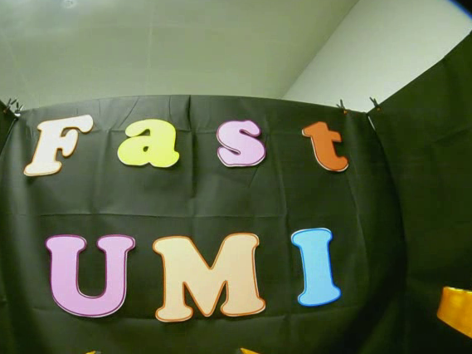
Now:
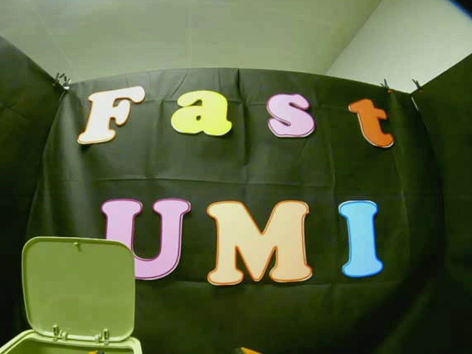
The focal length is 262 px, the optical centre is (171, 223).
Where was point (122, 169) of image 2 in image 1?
[67, 204]
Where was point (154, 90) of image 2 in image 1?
[103, 119]
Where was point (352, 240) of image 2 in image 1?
[306, 269]
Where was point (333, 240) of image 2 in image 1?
[286, 271]
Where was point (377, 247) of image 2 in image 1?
[334, 274]
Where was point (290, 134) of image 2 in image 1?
[240, 163]
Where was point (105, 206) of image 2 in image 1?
[50, 242]
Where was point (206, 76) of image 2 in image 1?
[156, 104]
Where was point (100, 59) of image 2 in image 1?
[58, 85]
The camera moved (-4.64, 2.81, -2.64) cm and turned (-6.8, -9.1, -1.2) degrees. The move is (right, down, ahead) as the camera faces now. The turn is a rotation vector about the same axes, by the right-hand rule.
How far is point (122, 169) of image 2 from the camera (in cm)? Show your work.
In image 1: (67, 204)
Lens distortion: too large to triangulate
Depth by eye: about 91.6 cm
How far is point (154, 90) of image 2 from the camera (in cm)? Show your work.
In image 1: (103, 119)
Lens distortion: too large to triangulate
Depth by eye: about 95.2 cm
